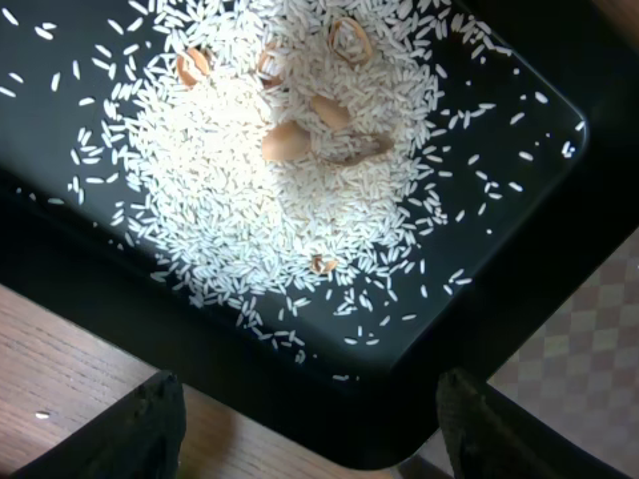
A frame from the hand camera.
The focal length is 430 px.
[request] Give the depth of the black tray at 28,241 relative to the camera. Answer in inches.
[reply] I'd estimate 6.7 inches.
[request] Is the black tray at 28,241 on the gripper's right or left side?
[reply] Going by the photo, left.
